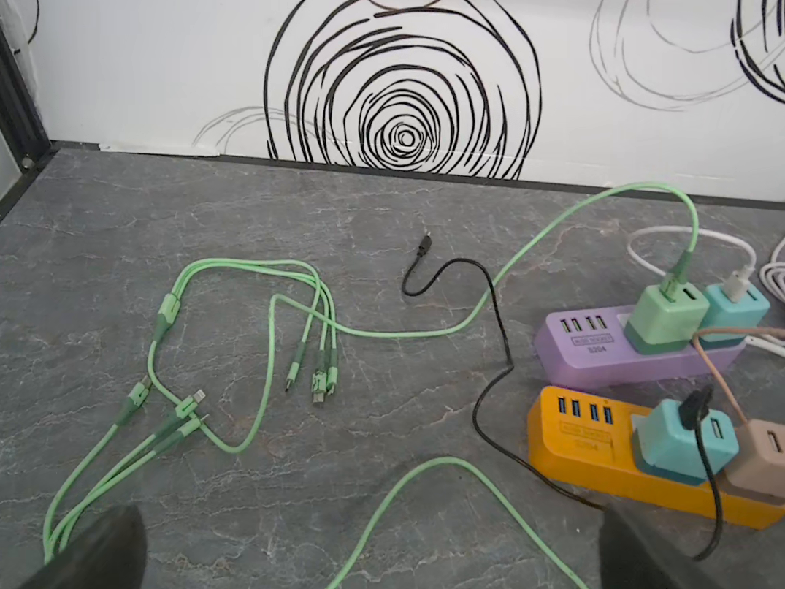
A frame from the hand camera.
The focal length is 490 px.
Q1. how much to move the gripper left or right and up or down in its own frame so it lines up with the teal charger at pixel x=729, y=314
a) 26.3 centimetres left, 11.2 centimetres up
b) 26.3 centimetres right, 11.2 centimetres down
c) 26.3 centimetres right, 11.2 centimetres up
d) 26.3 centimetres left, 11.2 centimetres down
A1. b)

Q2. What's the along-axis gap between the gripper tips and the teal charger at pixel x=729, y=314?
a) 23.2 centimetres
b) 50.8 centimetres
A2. a)

